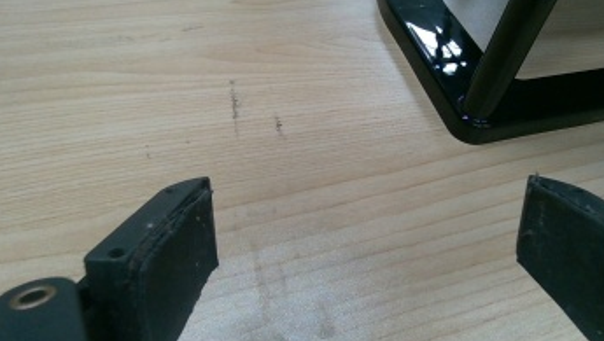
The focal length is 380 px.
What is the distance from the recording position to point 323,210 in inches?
6.44

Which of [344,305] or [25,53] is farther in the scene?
[25,53]

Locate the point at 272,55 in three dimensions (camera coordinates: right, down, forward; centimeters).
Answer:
(-1.7, -6.8, 22.6)

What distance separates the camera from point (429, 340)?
5.22 inches

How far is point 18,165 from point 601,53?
0.334 metres

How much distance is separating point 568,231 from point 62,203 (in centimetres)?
18.0

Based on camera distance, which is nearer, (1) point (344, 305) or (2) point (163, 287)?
(2) point (163, 287)

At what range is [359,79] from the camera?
0.214 metres

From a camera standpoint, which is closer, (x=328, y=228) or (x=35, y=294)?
(x=35, y=294)

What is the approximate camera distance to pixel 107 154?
180mm

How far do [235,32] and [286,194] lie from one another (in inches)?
4.90

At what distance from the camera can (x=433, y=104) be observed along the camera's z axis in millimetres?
203

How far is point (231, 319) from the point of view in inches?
5.40

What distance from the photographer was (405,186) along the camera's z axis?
0.171 meters

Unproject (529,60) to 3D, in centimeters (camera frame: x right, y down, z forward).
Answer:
(14.1, -6.8, 22.6)

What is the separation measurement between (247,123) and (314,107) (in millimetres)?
36

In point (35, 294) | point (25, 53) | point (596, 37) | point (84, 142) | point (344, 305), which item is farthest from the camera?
point (596, 37)

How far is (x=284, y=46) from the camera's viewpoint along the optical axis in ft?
0.758

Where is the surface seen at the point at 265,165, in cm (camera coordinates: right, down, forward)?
(-1.7, -0.2, 17.8)

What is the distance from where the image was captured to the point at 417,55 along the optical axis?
21.2 cm

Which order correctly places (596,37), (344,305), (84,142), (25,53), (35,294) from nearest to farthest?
(35,294) < (344,305) < (84,142) < (25,53) < (596,37)

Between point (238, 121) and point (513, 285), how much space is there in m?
0.144

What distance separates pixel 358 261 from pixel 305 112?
0.084 m
